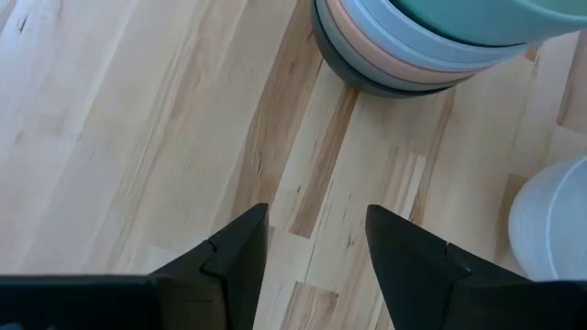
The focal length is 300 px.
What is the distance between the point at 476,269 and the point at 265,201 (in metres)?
0.222

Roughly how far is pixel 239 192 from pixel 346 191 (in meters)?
0.100

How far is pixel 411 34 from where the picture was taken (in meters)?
0.157

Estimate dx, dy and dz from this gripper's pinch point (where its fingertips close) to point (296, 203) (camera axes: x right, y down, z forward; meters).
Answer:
(-0.009, 0.014, 0.169)

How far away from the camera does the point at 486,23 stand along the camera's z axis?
0.131 meters

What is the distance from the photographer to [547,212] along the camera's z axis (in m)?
0.236

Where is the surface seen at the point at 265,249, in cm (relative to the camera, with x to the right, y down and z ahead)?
(-1.0, 2.8, 9.9)

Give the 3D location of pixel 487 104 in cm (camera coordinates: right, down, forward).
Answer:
(20.2, -6.6, 31.1)

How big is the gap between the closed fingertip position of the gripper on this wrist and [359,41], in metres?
0.129

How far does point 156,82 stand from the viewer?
0.265m

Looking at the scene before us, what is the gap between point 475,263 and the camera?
6.5cm

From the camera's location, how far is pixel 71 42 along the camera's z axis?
0.842 feet

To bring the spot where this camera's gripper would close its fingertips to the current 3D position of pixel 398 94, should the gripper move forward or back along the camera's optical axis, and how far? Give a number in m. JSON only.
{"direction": "forward", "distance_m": 0.117}

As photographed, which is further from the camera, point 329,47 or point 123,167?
point 123,167

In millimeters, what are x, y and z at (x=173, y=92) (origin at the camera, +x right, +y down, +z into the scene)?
(-110, -68, 267)

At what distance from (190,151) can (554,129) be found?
0.382 m

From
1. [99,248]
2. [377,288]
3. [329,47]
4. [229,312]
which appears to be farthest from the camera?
[377,288]

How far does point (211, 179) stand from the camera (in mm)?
269

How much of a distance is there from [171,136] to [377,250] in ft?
0.737

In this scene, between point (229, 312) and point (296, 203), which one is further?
point (296, 203)

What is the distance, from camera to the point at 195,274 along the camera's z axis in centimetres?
5.9

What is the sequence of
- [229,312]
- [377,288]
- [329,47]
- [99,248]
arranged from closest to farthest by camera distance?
[229,312], [329,47], [99,248], [377,288]

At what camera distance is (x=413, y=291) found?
75mm

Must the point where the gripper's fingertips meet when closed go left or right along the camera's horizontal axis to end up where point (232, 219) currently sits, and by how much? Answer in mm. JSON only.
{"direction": "left", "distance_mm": 67}

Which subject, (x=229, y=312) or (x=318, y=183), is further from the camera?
(x=318, y=183)

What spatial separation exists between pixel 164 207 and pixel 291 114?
0.142 metres

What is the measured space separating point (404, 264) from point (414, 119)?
0.819 feet
